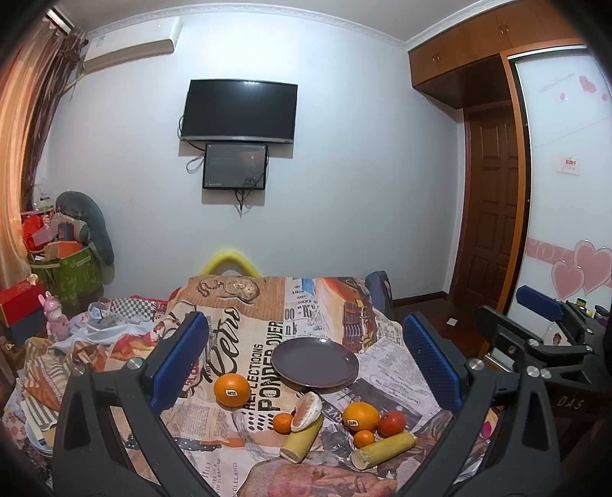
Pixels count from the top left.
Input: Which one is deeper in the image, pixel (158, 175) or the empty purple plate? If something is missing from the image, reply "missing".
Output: pixel (158, 175)
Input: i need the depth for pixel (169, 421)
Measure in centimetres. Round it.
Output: 26 centimetres
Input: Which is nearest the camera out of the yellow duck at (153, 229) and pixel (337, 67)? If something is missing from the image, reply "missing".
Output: missing
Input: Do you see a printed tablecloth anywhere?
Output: yes
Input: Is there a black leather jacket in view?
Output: no
